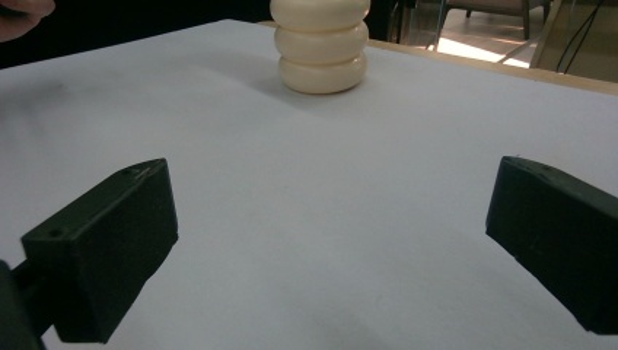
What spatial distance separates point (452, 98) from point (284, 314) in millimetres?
278

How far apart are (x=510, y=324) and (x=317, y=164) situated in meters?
0.156

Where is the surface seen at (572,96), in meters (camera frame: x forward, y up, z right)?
(0.314, 0.078, 0.263)

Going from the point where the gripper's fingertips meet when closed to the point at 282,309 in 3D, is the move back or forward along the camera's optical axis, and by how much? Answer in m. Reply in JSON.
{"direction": "forward", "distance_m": 0.041}

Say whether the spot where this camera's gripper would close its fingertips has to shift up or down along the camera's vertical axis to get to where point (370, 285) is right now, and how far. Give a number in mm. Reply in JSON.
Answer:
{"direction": "down", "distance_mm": 50}

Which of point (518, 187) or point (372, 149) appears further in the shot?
point (372, 149)

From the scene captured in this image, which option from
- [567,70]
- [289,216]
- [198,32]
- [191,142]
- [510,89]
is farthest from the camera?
[567,70]

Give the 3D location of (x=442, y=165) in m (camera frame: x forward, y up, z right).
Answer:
(0.238, 0.007, 0.101)

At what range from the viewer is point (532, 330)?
138 millimetres

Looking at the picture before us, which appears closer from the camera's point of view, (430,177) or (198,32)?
(430,177)

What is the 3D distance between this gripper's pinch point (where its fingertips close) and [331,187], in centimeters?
11.2

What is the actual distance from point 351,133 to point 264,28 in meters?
0.432

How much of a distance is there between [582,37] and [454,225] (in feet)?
4.666

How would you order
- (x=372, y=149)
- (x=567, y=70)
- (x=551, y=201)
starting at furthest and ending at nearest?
(x=567, y=70) > (x=372, y=149) > (x=551, y=201)

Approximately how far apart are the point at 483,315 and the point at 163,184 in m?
0.147

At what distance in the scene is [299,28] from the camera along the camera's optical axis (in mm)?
309

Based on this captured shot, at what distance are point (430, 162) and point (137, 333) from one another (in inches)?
8.41

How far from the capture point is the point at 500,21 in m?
3.216

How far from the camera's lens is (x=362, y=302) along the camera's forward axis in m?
0.154

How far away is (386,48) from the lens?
1.706ft

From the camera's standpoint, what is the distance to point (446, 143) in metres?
0.261

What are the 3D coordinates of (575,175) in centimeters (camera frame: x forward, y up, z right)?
(22.0, -0.1, 18.6)

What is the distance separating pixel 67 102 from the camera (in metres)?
0.371

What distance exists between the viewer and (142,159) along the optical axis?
0.874 ft

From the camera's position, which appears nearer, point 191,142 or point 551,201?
point 551,201

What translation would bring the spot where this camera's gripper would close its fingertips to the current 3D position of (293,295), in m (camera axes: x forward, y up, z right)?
(0.047, -0.054, -0.016)

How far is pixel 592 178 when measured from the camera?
21.6cm
